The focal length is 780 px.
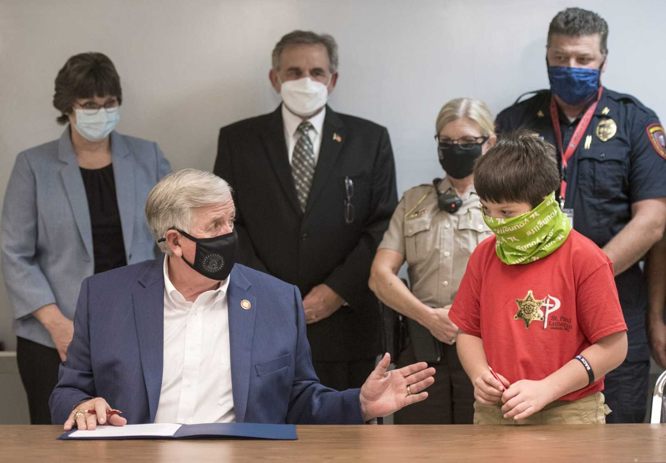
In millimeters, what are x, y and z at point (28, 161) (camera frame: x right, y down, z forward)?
(-1515, -347, 3863)

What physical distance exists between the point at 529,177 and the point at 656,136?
5.23 ft

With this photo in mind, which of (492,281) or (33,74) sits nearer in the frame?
(492,281)

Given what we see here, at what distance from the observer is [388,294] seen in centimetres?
338

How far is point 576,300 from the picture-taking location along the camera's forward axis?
232cm

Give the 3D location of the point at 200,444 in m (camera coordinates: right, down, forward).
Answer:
(-0.33, 0.53, 1.95)

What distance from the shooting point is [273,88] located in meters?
4.44

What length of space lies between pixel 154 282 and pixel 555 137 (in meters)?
2.11

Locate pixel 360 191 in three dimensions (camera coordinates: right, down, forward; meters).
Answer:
(0.14, -0.20, 3.90)

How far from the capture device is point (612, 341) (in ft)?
7.45

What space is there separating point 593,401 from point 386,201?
5.82 feet

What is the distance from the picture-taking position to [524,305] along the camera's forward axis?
237cm

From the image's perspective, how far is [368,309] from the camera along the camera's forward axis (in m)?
3.85

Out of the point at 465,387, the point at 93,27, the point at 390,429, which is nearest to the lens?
the point at 390,429

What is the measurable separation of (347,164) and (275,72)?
642 mm

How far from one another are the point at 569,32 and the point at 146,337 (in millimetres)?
2396

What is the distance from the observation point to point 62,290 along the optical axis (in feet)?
12.4

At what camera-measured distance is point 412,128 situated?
173 inches

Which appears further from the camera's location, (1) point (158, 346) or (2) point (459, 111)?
(2) point (459, 111)

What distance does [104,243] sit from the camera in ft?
12.5

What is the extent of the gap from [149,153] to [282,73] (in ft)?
2.64

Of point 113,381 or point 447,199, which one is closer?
point 113,381

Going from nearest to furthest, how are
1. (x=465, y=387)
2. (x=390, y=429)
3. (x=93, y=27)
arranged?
(x=390, y=429) < (x=465, y=387) < (x=93, y=27)
